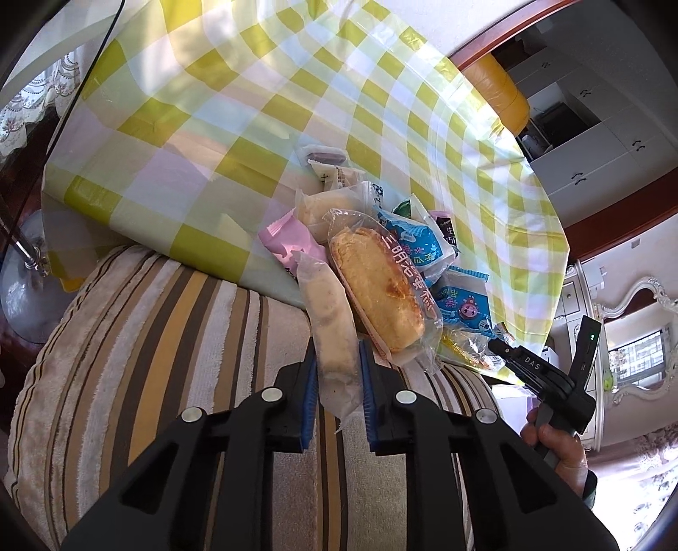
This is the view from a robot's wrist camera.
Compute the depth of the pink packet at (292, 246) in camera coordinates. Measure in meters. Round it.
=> The estimated depth of the pink packet at (292, 246) from the camera is 0.17 meters.
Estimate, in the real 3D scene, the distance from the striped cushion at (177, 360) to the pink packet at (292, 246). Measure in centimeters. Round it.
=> As the crow flies, the striped cushion at (177, 360) to the pink packet at (292, 246) is 10 centimeters.
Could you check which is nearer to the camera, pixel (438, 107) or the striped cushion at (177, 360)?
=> Comparing how far pixel (438, 107) and the striped cushion at (177, 360) are from the camera, the nearer is the striped cushion at (177, 360).
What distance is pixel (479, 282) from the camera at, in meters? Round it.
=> The depth of pixel (479, 282) is 0.24 meters.
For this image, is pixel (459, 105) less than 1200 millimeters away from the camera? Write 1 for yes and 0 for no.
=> 1
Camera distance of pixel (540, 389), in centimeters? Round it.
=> The estimated depth of pixel (540, 389) from the camera is 20 centimeters.
